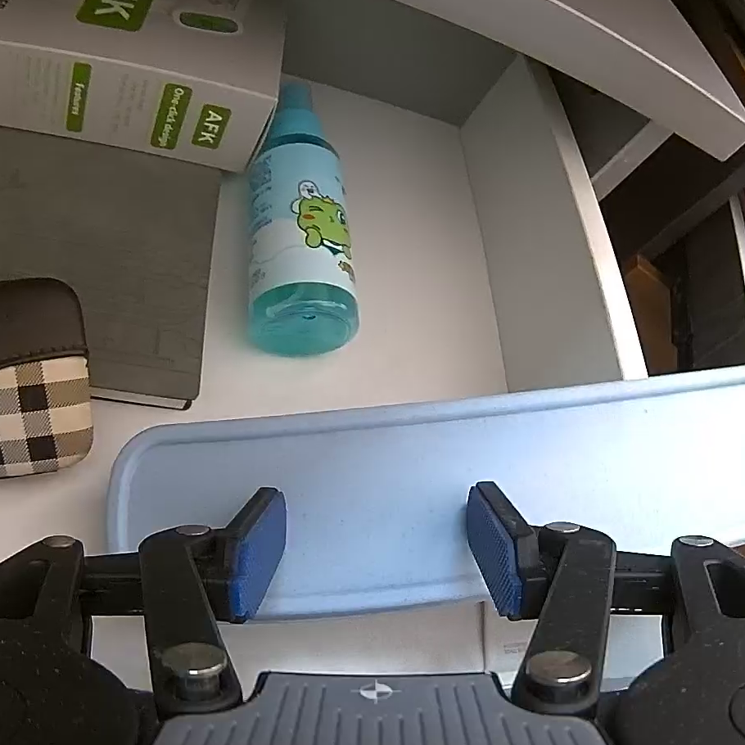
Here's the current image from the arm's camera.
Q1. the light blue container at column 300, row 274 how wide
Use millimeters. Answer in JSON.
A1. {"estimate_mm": 38}

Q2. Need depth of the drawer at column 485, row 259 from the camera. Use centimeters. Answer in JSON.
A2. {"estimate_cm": 32.1}

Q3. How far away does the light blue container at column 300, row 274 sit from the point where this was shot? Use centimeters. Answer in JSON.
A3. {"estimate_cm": 21.7}

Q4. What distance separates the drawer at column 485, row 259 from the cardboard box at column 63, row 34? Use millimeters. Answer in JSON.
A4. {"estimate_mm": 231}

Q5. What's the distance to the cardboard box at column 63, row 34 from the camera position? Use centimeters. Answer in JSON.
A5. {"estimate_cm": 19.1}

